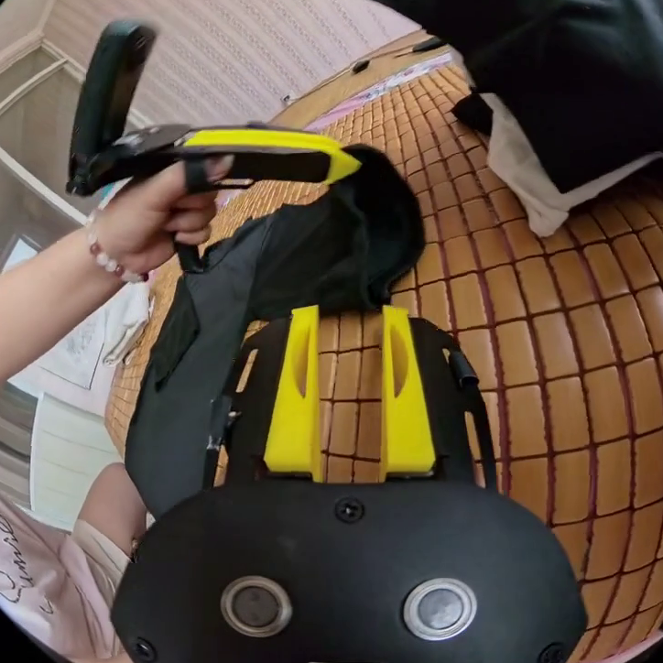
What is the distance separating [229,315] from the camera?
1.219ft

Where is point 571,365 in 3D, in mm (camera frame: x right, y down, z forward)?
(129, 22, 101)

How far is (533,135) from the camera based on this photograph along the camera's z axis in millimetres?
82

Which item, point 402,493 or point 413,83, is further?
point 413,83

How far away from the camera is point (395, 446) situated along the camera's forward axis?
0.064 metres

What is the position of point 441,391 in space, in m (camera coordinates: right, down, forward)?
(0.035, 0.019, 0.076)

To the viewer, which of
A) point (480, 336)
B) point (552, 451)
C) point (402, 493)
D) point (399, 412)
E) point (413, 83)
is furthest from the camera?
point (413, 83)

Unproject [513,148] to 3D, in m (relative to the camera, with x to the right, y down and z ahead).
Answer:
(0.127, -0.125, 0.121)

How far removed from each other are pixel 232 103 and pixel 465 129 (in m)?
1.775

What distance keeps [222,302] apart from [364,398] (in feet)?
1.066

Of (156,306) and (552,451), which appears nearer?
(552,451)

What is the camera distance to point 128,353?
0.808 metres

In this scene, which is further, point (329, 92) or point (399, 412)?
point (329, 92)

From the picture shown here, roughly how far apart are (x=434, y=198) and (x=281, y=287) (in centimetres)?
19.2

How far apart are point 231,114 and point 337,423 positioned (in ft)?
6.496

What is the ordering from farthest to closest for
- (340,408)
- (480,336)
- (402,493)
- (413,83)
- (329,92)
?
1. (329,92)
2. (413,83)
3. (340,408)
4. (480,336)
5. (402,493)

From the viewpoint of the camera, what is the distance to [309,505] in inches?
1.87

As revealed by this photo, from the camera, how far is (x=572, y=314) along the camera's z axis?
0.352ft

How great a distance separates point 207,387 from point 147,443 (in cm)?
24.9

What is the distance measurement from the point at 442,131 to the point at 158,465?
638 millimetres

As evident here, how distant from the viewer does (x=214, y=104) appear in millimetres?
1186

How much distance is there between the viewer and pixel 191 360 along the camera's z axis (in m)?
0.392

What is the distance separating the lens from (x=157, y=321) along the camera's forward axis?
0.686m
